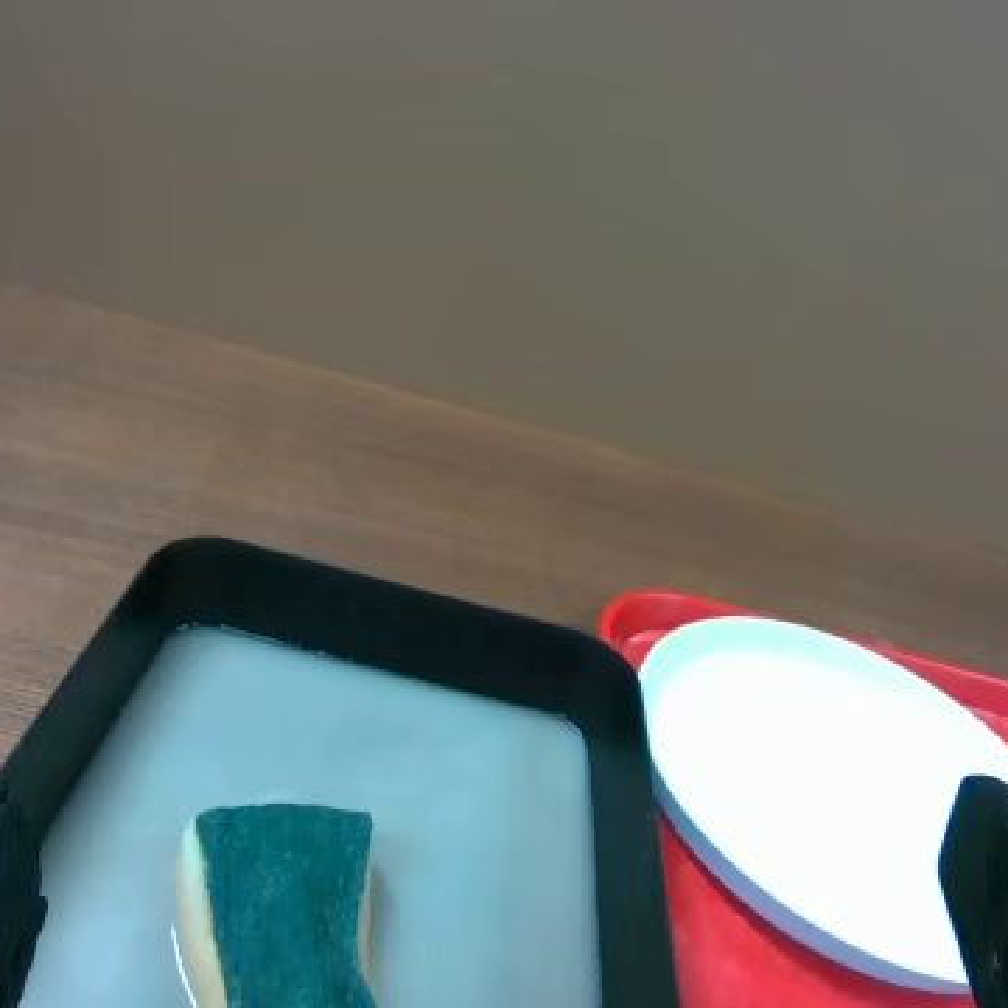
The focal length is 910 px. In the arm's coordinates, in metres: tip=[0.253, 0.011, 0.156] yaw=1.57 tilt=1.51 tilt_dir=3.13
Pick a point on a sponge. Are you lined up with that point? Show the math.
Sponge: at (275, 858)
Where the gripper would land, going straight down: below the image
Offset right in the image ~ -0.021 m
Offset up in the image ~ 0.099 m
Image right, in the arm's axes = (cos(yaw), sin(yaw)) = (cos(1.57), sin(1.57)) = (0.001, 1.000)
Image up, in the arm's axes = (-sin(yaw), cos(yaw)) = (-1.000, 0.001)
Move = offset right * image right + offset up * image up = -0.021 * (0.001, 1.000) + 0.099 * (-1.000, 0.001) = (-0.099, -0.021) m
New position = tip + move = (0.253, 0.011) + (-0.099, -0.021) = (0.154, -0.010) m
Length of the move = sqrt((-0.099)**2 + (-0.021)**2) = 0.101 m
Lined up (within 0.02 m)? 0.101 >= 0.02, so no
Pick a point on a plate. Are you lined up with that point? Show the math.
Plate: at (816, 751)
Where the gripper would land, going straight down: below the image
Offset right in the image ~ 0.193 m
Offset up in the image ~ 0.225 m
Image right, in the arm's axes = (cos(yaw), sin(yaw)) = (cos(1.57), sin(1.57)) = (0.001, 1.000)
Image up, in the arm's axes = (-sin(yaw), cos(yaw)) = (-1.000, 0.001)
Move = offset right * image right + offset up * image up = 0.193 * (0.001, 1.000) + 0.225 * (-1.000, 0.001) = (-0.225, 0.193) m
New position = tip + move = (0.253, 0.011) + (-0.225, 0.193) = (0.028, 0.204) m
Length of the move = sqrt((-0.225)**2 + 0.193**2) = 0.296 m
Lined up (within 0.02 m)? 0.296 >= 0.02, so no
